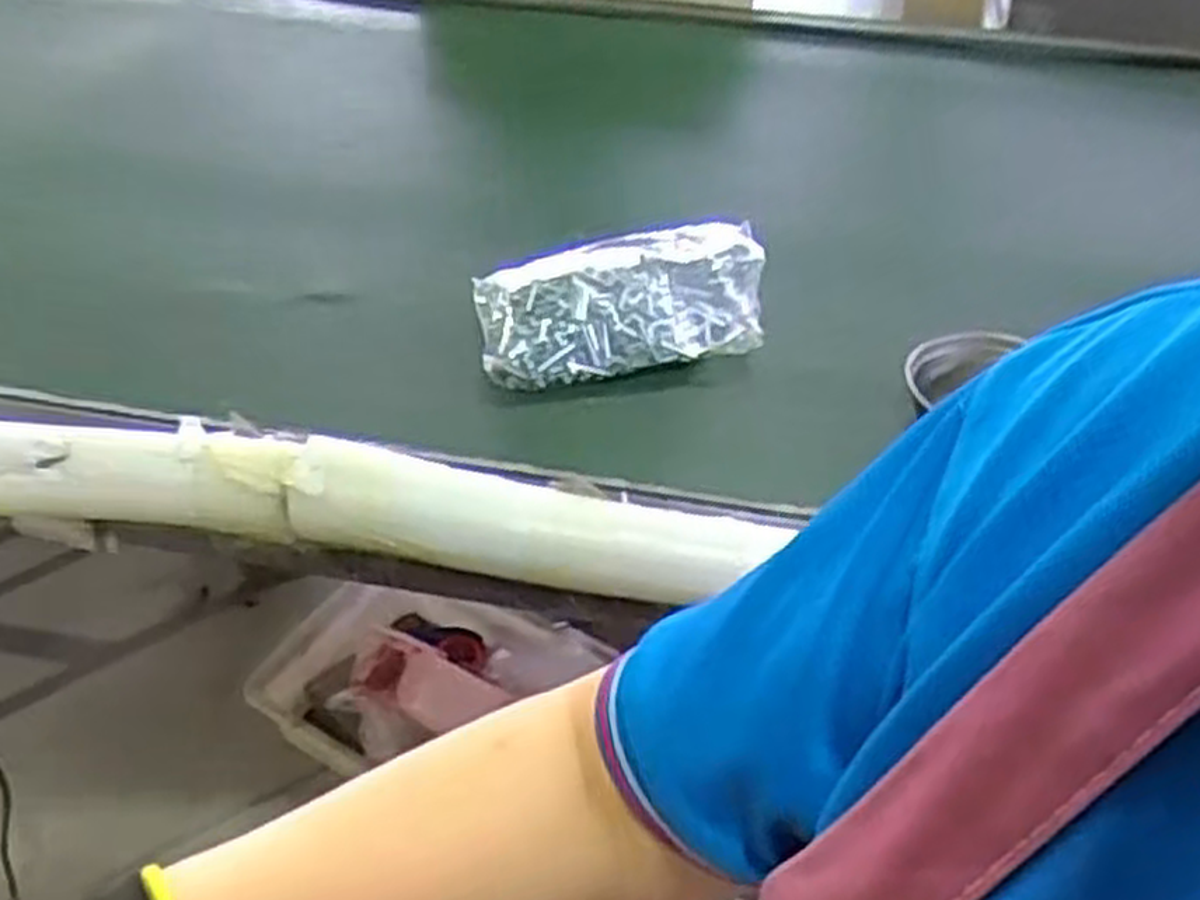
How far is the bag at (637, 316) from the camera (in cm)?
100.1
